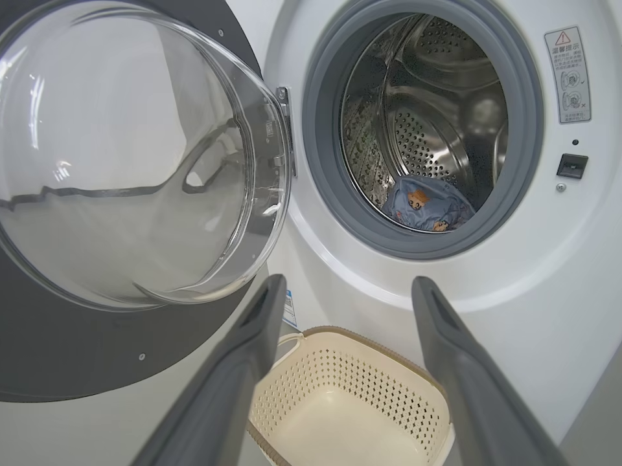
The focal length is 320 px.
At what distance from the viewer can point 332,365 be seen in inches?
21.90

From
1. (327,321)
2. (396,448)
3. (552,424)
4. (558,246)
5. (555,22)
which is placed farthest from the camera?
(327,321)

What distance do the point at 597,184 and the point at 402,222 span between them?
1.038 feet

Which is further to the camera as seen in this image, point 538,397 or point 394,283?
point 394,283

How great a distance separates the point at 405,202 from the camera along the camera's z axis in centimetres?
56.1

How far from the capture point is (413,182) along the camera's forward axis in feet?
1.887

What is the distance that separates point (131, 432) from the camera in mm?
539

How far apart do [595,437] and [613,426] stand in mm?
48

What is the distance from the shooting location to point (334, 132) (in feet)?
1.637

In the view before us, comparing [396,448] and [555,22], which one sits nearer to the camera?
[555,22]

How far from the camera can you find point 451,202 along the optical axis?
0.539 m

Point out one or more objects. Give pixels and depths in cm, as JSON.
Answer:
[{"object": "door latch socket", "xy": [572, 166], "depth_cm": 26.5}, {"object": "grey-blue gasket", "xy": [320, 162], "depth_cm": 48.6}]

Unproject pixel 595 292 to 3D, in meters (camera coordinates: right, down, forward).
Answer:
(0.272, 0.057, 0.274)

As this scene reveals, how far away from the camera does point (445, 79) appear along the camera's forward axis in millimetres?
589

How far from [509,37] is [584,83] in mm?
75

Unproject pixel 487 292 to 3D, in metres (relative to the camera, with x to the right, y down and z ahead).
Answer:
(0.215, 0.072, 0.367)

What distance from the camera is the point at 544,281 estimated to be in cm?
30.3

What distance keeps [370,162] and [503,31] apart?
435mm
